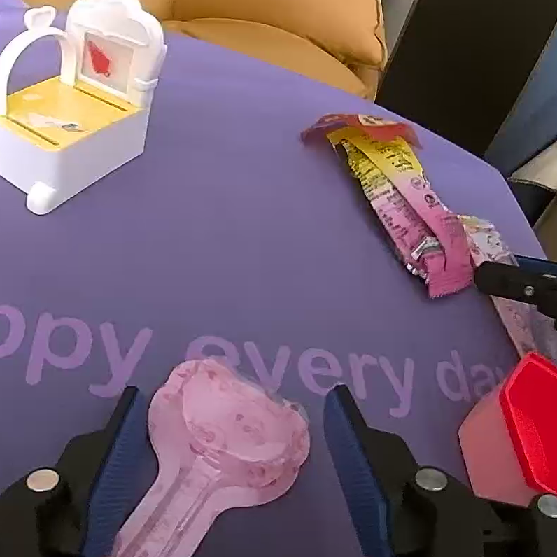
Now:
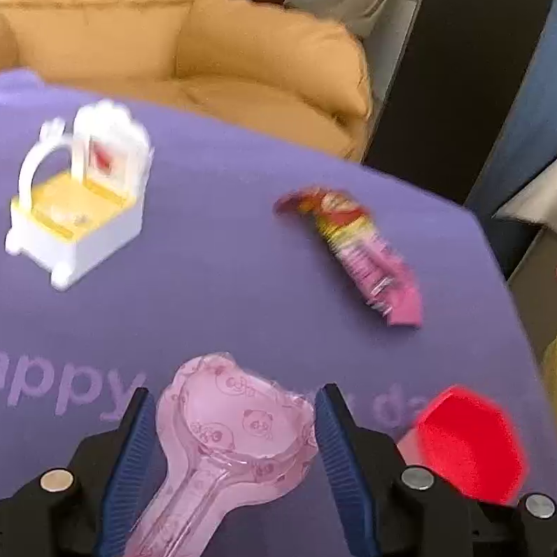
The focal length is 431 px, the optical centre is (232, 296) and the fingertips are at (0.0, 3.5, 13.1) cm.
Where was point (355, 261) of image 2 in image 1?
[392, 212]
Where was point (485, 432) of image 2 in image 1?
out of view
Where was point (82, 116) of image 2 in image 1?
[78, 7]
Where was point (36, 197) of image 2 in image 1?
[14, 103]
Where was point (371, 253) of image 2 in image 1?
[410, 204]
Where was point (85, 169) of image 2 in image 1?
[77, 69]
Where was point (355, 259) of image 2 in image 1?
[392, 210]
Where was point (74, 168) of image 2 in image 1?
[64, 67]
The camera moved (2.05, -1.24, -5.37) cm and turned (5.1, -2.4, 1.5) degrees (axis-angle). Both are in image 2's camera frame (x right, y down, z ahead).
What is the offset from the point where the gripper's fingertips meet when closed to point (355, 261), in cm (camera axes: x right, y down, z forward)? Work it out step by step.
In image 1: (392, 212)
Lens distortion: too large to triangulate
Estimated depth ~ 26.9 cm
Right of the camera ~ 7.9 cm
Down from the camera ~ -2.3 cm
Offset = (right, down, depth) - fingertips = (7.9, -2.3, 26.9) - (0.0, 3.5, 13.1) = (7.9, -5.8, 13.8) cm
Between the fingers? no
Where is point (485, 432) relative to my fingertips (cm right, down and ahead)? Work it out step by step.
In image 1: out of view, so can't triangulate
Estimated depth ~ 19.2 cm
Right of the camera ~ 13.4 cm
Down from the camera ~ 7.2 cm
Offset = (right, down, depth) - fingertips = (13.4, 7.2, 19.2) - (0.0, 3.5, 13.1) = (13.4, 3.7, 6.1) cm
Between the fingers? no
